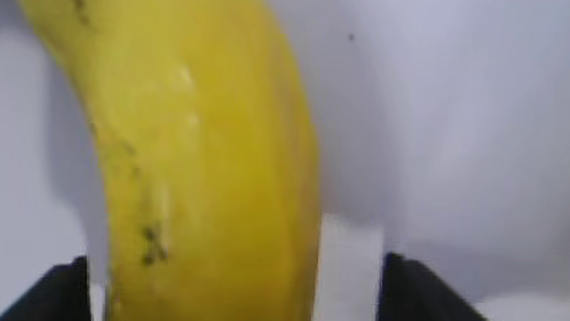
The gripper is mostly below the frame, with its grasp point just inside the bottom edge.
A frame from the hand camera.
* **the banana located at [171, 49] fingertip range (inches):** 2.0
